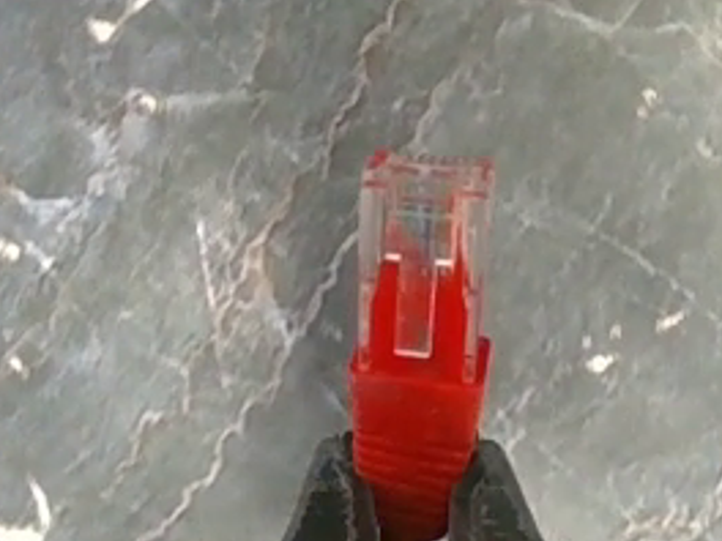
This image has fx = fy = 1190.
Question: Is the spot at (452, 454) more in the foreground than the spot at (676, 403)? Write 1 for yes and 0 for no.
Answer: 1

Question: Let me know the depth of the spot at (520, 53). Round it.
Answer: Its depth is about 0.14 m.

Question: What depth would a depth sensor at the camera report for the spot at (190, 184)? Round it.
Answer: 0.15 m.

Question: For this image, determine the depth of the spot at (159, 536). Round it.
Answer: 0.17 m.

Question: In the actual world, the spot at (676, 403) is how far from the spot at (266, 72)? Round it.
Answer: They're about 0.07 m apart.

Question: Please report the distance between the lens and the spot at (436, 501). Round it.
Answer: Its depth is about 0.12 m.

